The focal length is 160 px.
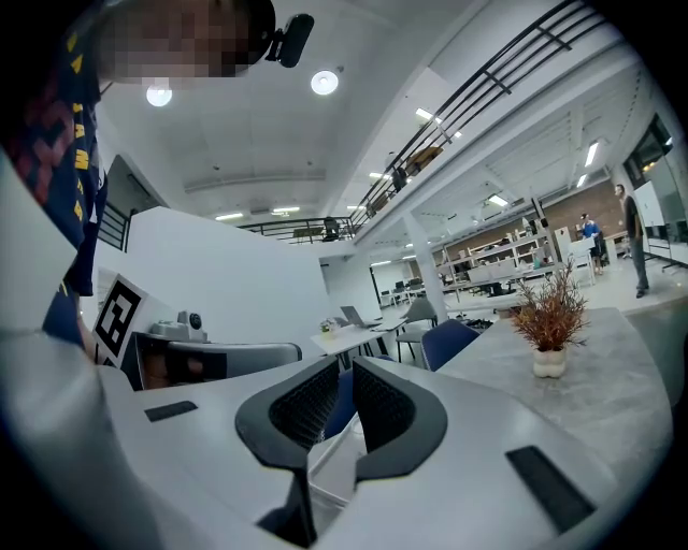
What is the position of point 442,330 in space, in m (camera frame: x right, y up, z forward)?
(0.488, -0.267, 0.726)

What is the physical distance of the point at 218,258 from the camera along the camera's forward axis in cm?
241.4

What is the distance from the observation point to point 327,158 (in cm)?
529.2

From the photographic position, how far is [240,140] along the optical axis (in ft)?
11.57

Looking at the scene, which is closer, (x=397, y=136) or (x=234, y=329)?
(x=234, y=329)

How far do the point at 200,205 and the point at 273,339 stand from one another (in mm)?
6643

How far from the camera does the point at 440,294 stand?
280.8 cm

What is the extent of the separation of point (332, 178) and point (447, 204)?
430.2cm

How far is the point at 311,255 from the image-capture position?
3.24 metres

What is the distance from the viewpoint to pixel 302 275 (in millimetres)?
3054

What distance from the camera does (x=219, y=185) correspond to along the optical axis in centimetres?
466.2

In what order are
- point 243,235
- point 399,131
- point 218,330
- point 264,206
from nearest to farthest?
1. point 218,330
2. point 243,235
3. point 399,131
4. point 264,206

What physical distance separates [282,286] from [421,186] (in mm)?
3098

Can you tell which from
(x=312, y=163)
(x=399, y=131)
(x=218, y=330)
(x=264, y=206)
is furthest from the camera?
(x=264, y=206)

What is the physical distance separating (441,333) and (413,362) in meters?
1.59

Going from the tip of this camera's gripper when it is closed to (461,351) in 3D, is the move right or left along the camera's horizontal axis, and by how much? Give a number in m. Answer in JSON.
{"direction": "right", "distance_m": 0.491}

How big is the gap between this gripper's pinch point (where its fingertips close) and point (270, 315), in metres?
2.86

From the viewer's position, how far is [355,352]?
113.03 inches

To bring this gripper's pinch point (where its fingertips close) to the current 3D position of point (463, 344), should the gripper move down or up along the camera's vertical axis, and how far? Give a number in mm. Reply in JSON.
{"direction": "down", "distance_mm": 279}

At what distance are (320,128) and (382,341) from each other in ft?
19.27

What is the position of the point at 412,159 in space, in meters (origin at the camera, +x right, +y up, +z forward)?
(1.389, 2.423, 2.797)

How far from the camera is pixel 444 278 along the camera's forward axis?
671.9 centimetres

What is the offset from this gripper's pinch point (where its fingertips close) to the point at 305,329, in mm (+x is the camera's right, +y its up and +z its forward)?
(-701, -901, 2751)

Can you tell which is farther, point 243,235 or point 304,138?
point 304,138

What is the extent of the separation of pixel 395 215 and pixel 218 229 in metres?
3.57

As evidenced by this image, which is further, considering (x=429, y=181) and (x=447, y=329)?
(x=429, y=181)

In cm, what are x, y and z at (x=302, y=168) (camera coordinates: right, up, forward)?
(-160.4, 415.6, 545.1)
